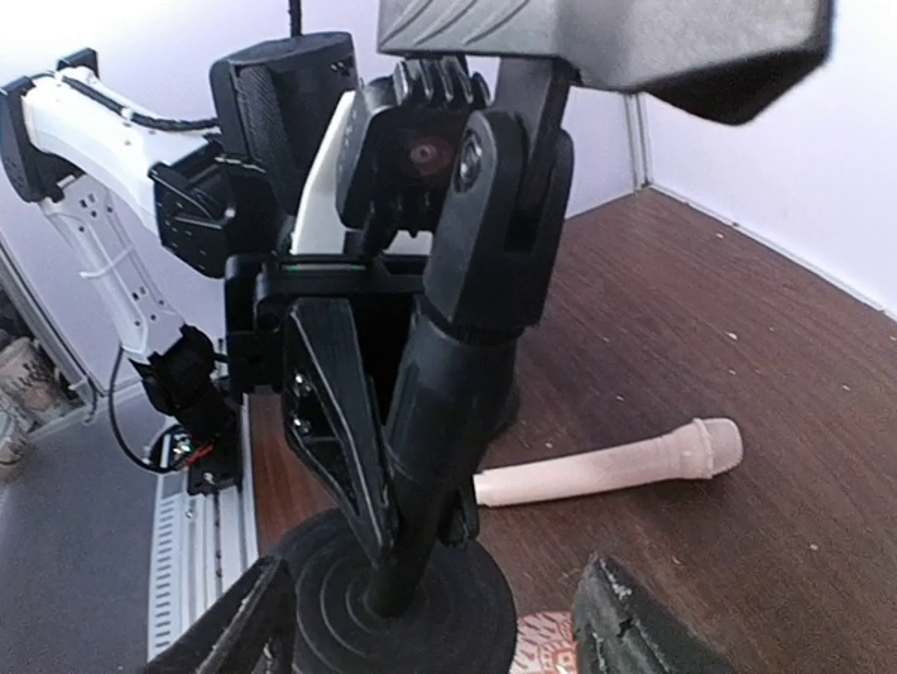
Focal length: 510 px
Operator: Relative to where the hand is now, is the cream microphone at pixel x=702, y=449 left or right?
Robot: Right
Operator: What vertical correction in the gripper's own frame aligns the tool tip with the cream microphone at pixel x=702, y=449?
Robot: Down: 14.7 centimetres
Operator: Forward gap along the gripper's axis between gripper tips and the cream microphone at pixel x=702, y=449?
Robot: 20.7 centimetres
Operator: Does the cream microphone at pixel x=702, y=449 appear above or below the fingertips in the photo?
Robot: Above
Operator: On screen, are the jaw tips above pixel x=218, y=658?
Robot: Yes
